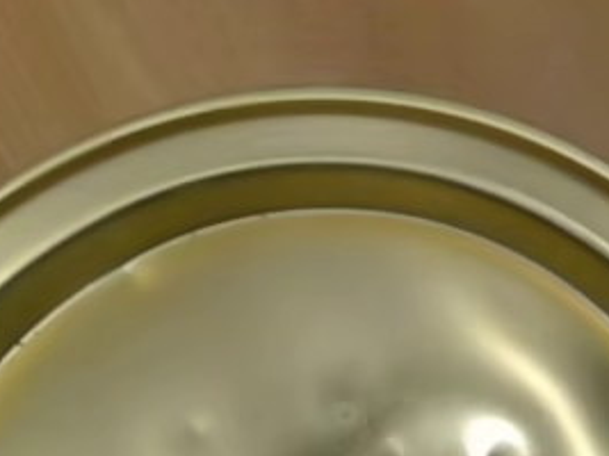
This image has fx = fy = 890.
Looking through the camera, the spot at 359,51 is about 297 millimeters away.
The range from the camera to the spot at 67,49 is 295 millimeters.
Measured point to point, the spot at 359,51 and the spot at 528,46 are 58 millimeters apart.
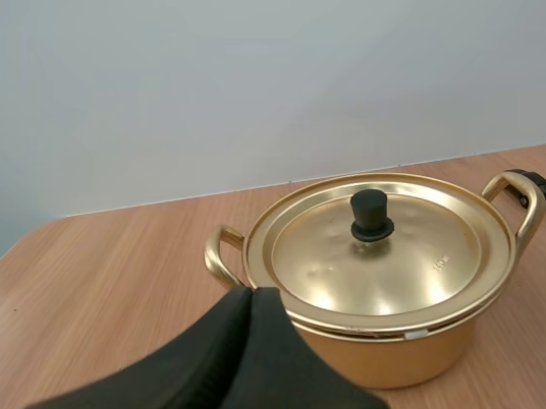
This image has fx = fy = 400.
Looking through the camera, the black knob located at 371,217 is about 240 millimeters away.
The range from the camera to the golden pot located at 392,352 is 196 millimeters.
Measured point to point, the black knob located at 371,217 and the golden pot located at 392,352 are 80 millimeters apart.
